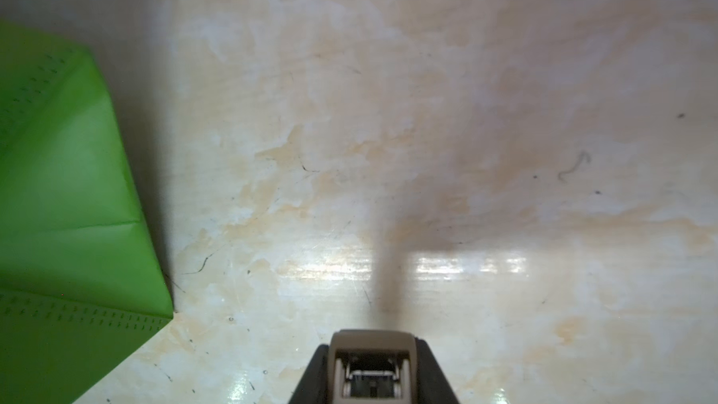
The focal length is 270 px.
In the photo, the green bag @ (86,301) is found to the left of the gripper.
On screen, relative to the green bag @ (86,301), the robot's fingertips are lower.
